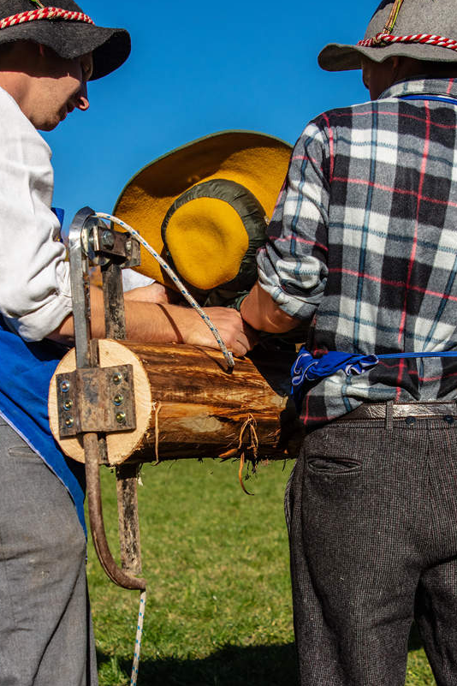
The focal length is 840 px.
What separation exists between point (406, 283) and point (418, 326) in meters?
0.11

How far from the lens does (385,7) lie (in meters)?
2.37

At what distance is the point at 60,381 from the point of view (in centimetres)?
216

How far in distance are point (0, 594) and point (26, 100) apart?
1.32m

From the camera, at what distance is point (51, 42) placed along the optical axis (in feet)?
7.55

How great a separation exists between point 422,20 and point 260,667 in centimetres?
381

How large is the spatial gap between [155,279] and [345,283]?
1.01m

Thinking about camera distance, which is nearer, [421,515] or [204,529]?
[421,515]

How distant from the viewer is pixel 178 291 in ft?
9.60

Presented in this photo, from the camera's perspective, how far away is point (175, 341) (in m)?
2.48

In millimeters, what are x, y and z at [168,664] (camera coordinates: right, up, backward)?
(-366, -1942, -4970)

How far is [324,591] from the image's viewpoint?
205cm

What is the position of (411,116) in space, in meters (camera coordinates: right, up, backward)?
(0.44, 0.54, -2.05)

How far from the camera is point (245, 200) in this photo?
268cm

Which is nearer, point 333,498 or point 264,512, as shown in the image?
point 333,498

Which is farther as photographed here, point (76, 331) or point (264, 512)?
point (264, 512)

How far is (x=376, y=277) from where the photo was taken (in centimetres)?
205

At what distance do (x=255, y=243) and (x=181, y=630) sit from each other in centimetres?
385

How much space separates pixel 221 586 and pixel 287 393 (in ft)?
15.5

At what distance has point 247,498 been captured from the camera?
41.1 ft

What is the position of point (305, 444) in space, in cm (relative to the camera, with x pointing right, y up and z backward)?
(20, -27, -219)
